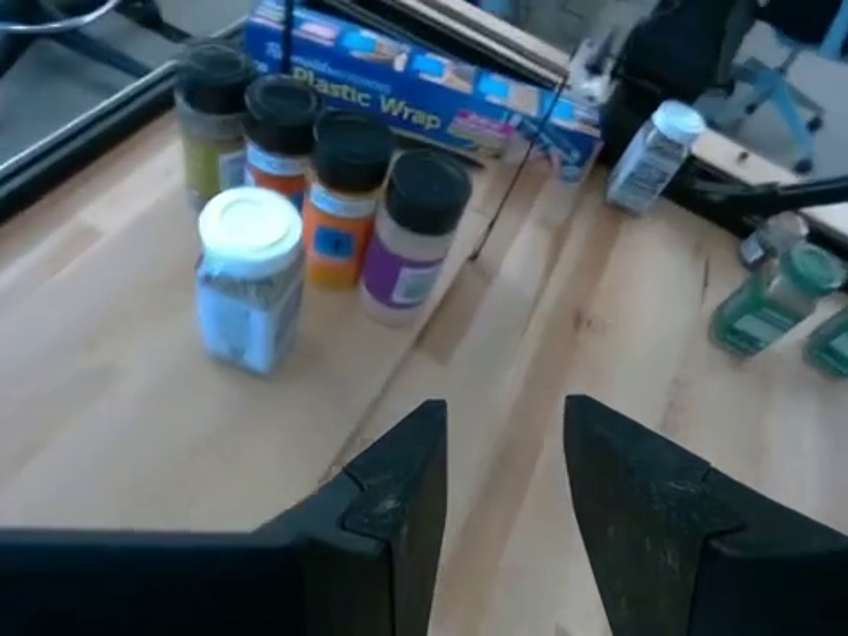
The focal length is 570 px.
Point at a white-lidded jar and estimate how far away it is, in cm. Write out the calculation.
Location: (251, 228)
Edge pixels: (198, 279), (301, 281)
Size in pixels = √((301 - 198)² + (281 - 279)²) = 103 px
Real size ≈ 4.7 cm
Distance from the camera = focal length · real size / size in pixels = 570 · 4.7 / 103 = 26.0 cm
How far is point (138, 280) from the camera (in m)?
0.35
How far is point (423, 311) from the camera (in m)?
0.39
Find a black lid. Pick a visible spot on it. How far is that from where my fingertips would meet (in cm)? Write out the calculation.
Where the fingertips would meet: at (502, 422), depth ≈ 11.0 cm
Black lid: at (431, 186), depth ≈ 30.1 cm
Ahead = object depth - fingertip depth = 30.1 - 11.0 = 19.1 cm
Right of the fingertips ≈ -1.9 cm
Down from the fingertips ≈ -9.1 cm
Total distance = √(ahead² + right² + down²) = √(19.1² + (-1.9)² + (-9.1)²) = 21.2 cm
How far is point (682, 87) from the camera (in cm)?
52.0
